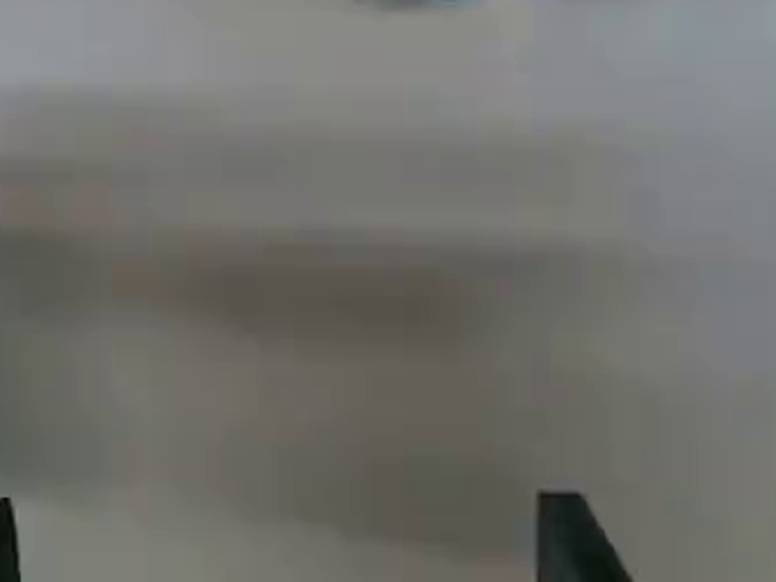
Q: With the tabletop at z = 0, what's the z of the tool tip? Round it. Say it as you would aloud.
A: thirty-seven centimetres
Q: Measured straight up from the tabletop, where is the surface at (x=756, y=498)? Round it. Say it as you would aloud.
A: zero centimetres
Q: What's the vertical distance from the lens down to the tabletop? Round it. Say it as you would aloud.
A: fifty-one centimetres
